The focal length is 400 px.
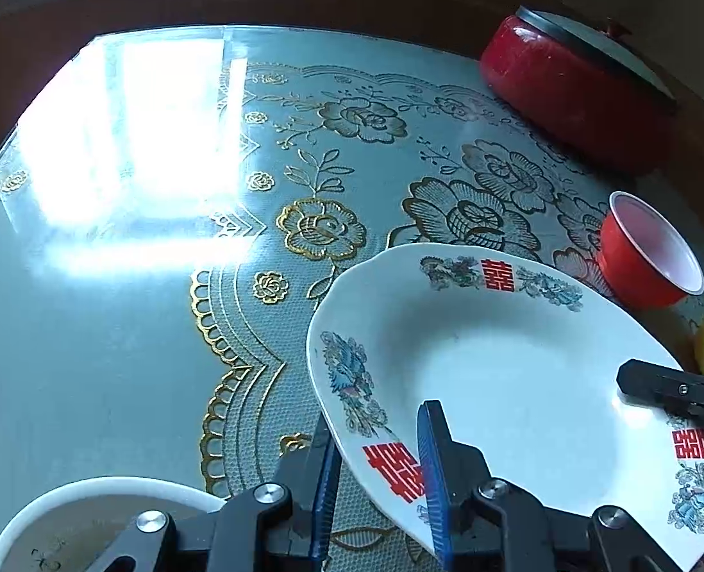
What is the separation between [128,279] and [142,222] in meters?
0.046

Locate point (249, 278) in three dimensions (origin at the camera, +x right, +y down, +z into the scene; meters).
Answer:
(-0.057, -0.004, 0.214)

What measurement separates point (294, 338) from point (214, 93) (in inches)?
11.04

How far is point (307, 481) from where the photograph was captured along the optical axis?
0.083 metres

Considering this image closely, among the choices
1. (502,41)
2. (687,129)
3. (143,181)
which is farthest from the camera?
(687,129)

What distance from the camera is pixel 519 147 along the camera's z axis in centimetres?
40.6

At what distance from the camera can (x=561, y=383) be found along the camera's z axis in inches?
6.98

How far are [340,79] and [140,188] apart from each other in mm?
275

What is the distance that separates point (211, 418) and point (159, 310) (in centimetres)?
6.6

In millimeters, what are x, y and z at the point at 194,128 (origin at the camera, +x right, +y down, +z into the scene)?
(-134, -134, 296)

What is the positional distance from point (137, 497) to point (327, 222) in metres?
0.194

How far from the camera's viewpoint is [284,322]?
0.203m

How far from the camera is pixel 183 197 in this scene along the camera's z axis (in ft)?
0.799

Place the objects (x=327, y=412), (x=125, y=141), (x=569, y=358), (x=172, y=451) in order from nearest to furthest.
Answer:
(x=327, y=412) → (x=172, y=451) → (x=569, y=358) → (x=125, y=141)

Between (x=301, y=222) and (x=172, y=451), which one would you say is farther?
(x=301, y=222)

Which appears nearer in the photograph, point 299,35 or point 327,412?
point 327,412

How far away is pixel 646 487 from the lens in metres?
0.120

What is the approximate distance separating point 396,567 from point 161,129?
1.135 feet

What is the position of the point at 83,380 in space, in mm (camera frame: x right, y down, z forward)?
(-133, 44, 156)

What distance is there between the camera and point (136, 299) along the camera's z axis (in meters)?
0.190

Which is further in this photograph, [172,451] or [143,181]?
[143,181]

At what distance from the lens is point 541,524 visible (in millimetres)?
60

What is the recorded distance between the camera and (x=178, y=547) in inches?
2.48
